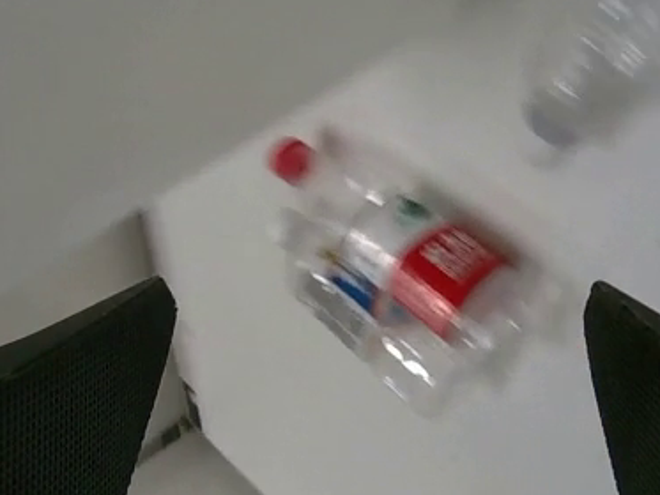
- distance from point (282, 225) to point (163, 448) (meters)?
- around 0.714 m
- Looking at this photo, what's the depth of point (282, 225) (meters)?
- around 0.612 m
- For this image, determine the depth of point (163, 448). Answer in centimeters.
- around 119.1 cm
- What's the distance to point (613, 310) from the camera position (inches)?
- around 4.9 in
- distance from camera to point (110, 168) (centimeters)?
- around 23.8 cm
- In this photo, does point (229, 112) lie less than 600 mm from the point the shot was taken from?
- yes
